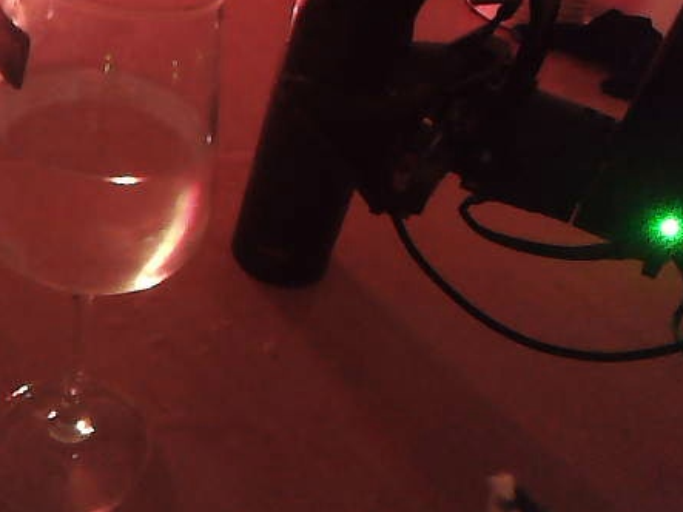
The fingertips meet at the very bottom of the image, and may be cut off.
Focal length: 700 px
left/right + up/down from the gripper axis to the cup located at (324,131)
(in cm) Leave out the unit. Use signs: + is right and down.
[+2.9, +6.6]
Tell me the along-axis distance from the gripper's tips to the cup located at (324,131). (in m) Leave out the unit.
0.282
